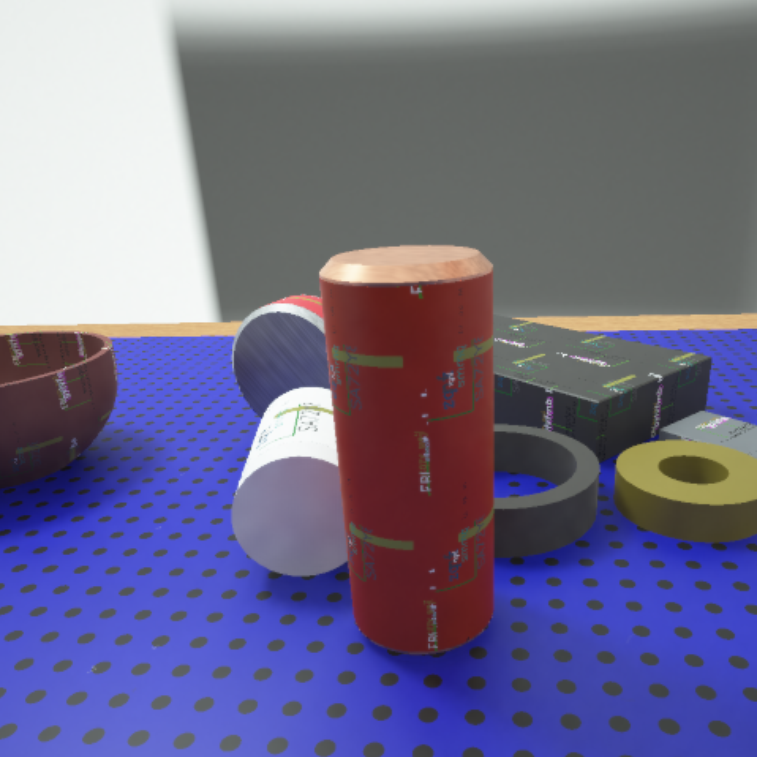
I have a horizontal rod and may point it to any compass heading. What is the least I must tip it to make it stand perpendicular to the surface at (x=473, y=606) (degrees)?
0

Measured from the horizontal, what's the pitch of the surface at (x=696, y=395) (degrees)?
90

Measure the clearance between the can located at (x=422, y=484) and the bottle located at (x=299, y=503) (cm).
1.2

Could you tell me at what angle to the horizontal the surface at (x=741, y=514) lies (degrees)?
90

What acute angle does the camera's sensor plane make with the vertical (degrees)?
17

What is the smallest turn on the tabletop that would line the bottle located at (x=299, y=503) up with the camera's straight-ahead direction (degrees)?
1

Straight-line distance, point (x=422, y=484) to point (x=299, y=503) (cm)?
8.3

